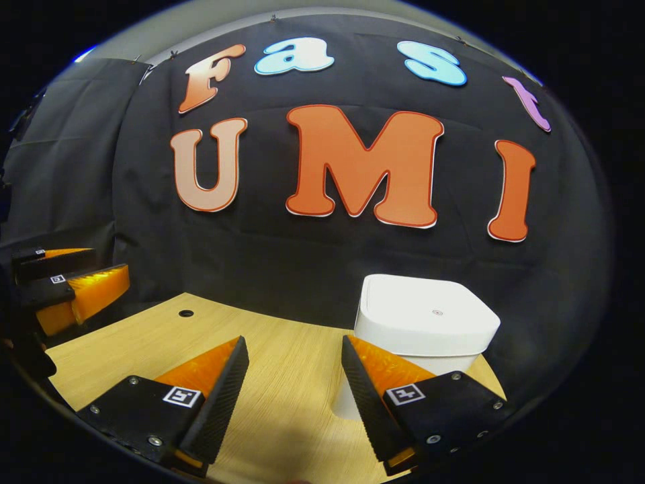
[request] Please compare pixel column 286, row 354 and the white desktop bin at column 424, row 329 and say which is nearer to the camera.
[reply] The white desktop bin at column 424, row 329
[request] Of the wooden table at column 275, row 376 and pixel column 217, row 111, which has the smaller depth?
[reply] The wooden table at column 275, row 376
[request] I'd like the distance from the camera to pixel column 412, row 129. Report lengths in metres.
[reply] Around 0.369 m
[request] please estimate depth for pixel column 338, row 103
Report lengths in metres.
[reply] Around 0.377 m
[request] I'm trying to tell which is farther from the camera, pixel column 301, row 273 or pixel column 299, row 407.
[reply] Pixel column 301, row 273
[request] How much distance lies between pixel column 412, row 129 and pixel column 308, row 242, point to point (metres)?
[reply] Around 0.372 m
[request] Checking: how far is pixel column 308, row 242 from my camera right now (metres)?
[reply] Around 0.492 m
